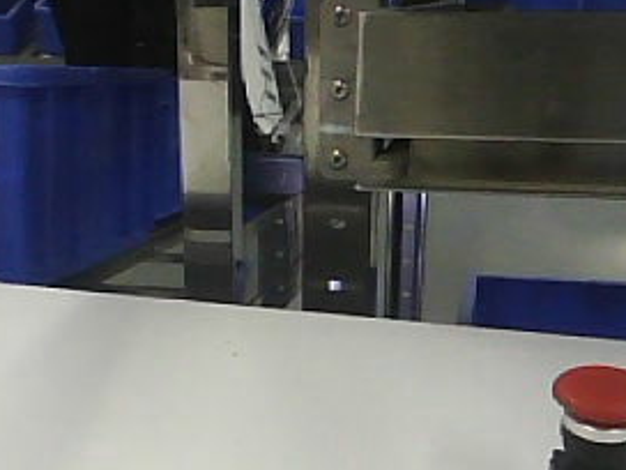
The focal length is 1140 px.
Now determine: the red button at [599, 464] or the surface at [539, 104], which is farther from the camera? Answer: The surface at [539, 104].
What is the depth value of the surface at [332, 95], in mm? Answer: 794 mm.
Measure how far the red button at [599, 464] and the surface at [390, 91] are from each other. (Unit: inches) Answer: 11.1 in.
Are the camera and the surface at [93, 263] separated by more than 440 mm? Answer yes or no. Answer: Yes.
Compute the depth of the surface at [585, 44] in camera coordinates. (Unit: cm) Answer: 63.7 cm.
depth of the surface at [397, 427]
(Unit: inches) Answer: 21.6 in.
